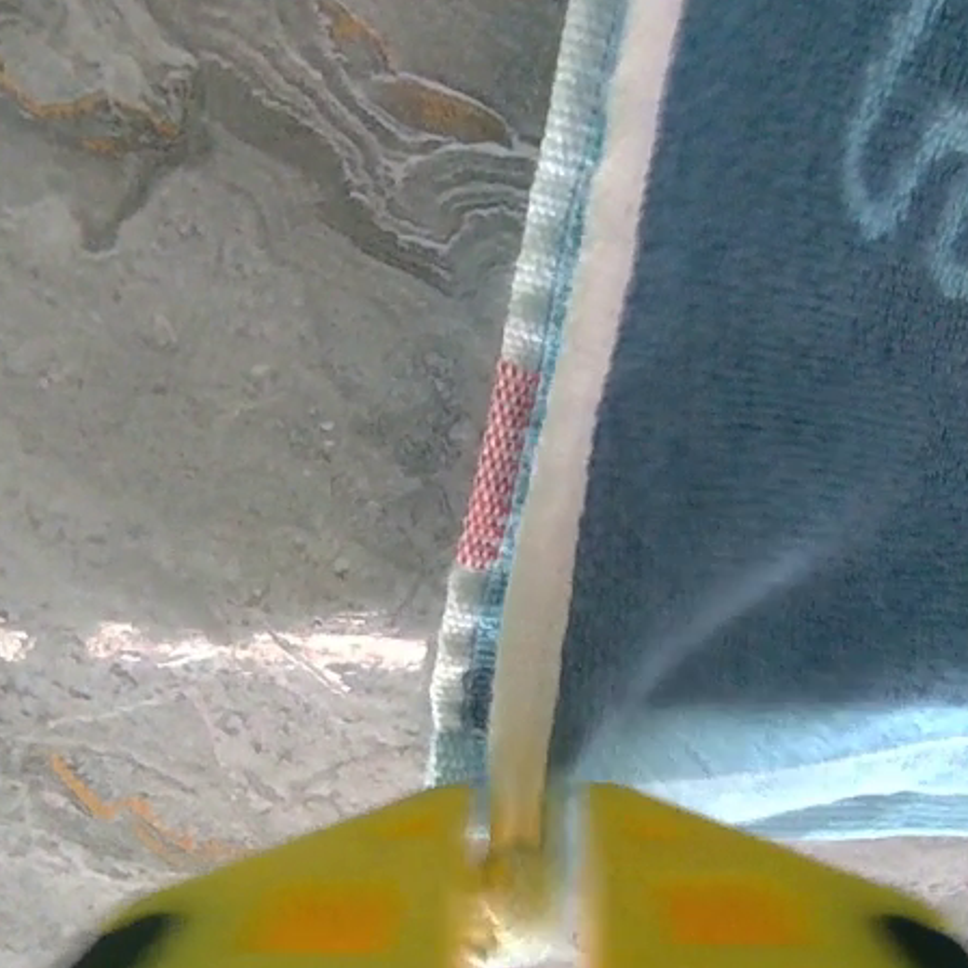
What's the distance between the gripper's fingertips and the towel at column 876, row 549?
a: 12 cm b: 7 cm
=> b: 7 cm
